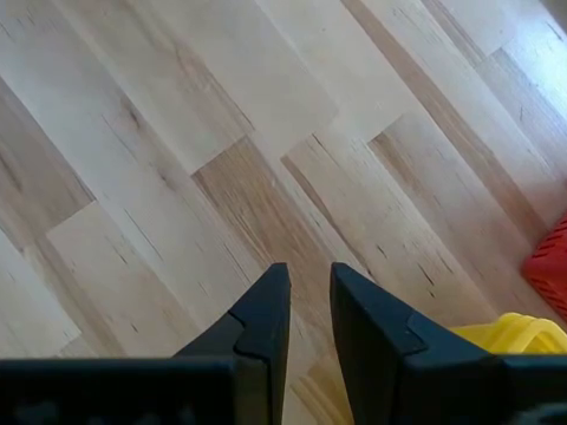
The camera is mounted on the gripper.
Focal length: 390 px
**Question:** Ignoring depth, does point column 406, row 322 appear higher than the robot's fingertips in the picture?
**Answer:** No.

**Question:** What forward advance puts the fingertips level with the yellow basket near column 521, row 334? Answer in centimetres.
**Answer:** 2.1 centimetres.

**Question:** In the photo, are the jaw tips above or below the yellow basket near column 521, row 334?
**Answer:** Above.

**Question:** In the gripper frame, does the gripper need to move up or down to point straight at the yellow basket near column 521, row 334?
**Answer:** Down.

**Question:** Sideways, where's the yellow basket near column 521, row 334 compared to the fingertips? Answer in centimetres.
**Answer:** 8.0 centimetres to the right.

